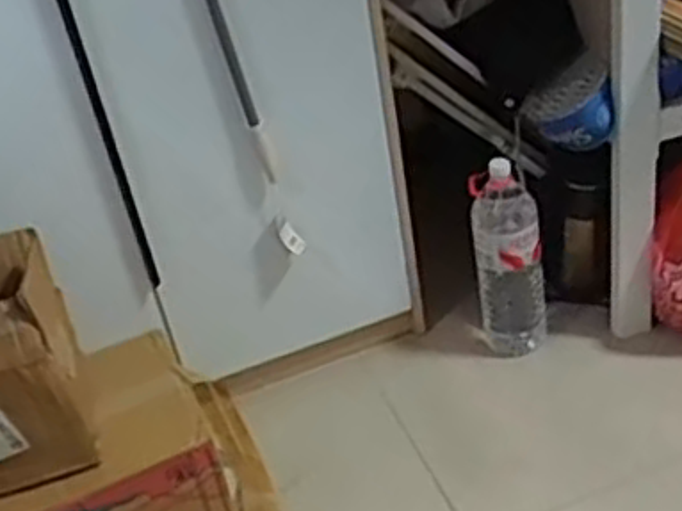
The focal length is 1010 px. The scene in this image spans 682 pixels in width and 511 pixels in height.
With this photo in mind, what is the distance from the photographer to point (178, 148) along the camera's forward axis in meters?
1.406

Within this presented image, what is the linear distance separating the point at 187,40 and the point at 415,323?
0.626 metres

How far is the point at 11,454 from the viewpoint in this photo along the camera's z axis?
123.9 centimetres

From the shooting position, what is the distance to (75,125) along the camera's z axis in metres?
1.349

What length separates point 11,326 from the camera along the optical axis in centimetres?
118.8

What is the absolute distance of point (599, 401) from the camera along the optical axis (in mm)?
1572

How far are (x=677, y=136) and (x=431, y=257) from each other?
0.429 metres

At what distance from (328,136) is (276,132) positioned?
0.076 metres

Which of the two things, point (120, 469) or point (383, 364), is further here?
point (383, 364)

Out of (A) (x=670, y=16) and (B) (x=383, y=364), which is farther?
(B) (x=383, y=364)

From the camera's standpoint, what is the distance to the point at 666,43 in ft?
4.555

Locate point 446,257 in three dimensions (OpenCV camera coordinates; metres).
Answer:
(0.174, 0.004, 1.646)

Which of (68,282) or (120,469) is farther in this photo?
(68,282)

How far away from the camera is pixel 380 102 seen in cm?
149.8

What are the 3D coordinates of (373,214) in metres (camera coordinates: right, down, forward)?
(0.052, -0.061, 1.566)

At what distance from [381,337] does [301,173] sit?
33.9 cm

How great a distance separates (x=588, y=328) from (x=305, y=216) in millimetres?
545

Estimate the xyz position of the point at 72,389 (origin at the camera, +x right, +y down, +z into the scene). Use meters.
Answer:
(-0.324, 0.165, 1.260)

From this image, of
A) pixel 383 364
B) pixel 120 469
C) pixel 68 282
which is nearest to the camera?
pixel 120 469

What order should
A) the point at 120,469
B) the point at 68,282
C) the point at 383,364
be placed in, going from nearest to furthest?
1. the point at 120,469
2. the point at 68,282
3. the point at 383,364

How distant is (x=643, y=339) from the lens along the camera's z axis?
165.0 cm

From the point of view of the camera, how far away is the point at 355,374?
1629 millimetres

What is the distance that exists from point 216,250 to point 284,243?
0.100 meters
